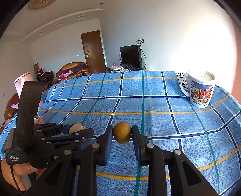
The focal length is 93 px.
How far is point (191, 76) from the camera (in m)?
0.189
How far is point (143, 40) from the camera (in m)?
1.299
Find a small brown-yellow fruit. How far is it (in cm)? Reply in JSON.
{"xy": [122, 132], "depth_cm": 10.8}
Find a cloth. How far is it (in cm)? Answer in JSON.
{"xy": [150, 105], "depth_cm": 25.3}
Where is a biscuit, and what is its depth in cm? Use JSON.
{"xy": [76, 127], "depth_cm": 16.7}
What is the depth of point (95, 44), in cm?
353.2
